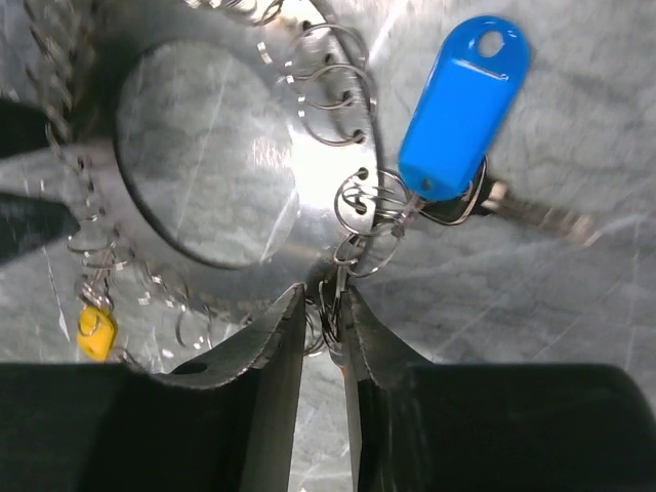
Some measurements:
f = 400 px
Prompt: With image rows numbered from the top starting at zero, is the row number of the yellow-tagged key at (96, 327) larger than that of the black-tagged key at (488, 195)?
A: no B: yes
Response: B

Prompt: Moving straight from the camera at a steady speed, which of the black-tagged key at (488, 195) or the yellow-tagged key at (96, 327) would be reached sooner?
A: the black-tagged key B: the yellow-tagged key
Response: A

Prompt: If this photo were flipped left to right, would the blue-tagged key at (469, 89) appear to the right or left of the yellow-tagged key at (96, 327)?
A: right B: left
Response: B

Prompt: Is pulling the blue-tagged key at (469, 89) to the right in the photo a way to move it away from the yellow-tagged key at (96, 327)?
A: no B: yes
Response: B

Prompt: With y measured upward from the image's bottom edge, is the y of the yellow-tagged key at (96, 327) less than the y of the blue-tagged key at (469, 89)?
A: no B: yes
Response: B

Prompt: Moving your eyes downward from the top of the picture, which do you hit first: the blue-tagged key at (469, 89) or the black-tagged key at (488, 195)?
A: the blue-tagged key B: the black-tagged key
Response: A

